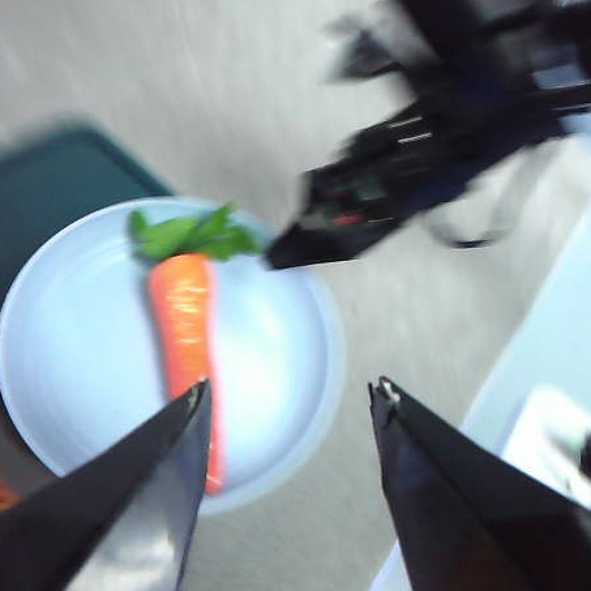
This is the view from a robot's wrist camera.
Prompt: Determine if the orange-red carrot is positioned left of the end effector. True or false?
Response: true

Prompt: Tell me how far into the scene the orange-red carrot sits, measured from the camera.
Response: 40.4 centimetres

